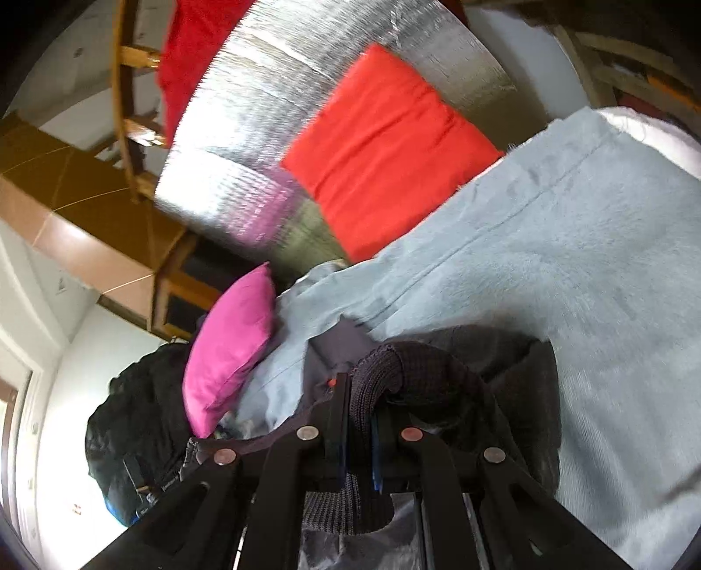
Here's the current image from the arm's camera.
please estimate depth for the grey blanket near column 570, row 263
20.3 centimeters
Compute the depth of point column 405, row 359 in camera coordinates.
11.3 centimeters
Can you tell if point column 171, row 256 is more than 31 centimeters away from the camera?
yes
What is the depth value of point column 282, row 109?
50.6 centimeters
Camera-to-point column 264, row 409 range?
59.4 centimeters
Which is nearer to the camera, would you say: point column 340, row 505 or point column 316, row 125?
point column 340, row 505
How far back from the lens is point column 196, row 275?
80.3 centimeters
